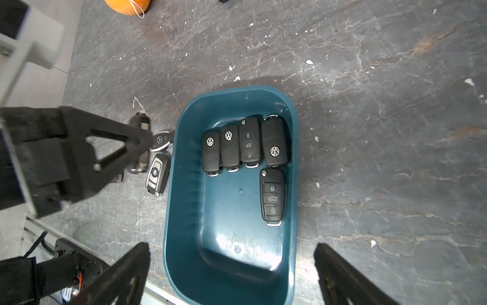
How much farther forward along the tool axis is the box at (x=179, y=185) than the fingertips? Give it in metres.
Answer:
Close to 0.138 m.
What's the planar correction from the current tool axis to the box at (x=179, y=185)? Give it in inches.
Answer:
Go 3.2 in left and 2.4 in down.
